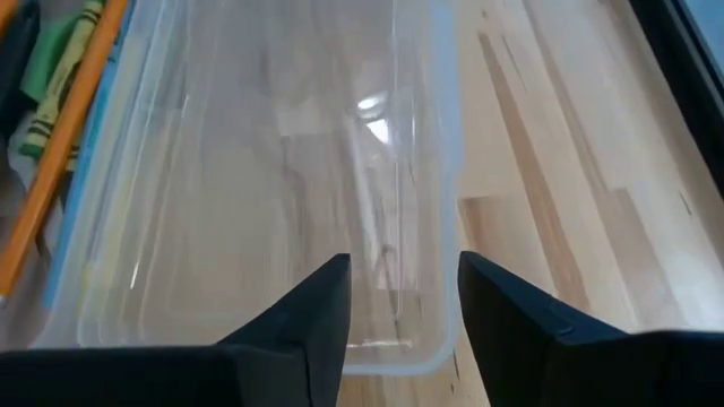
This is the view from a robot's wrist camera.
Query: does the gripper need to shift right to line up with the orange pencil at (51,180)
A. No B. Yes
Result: A. No
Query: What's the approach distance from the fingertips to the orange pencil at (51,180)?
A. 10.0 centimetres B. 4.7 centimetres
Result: B. 4.7 centimetres
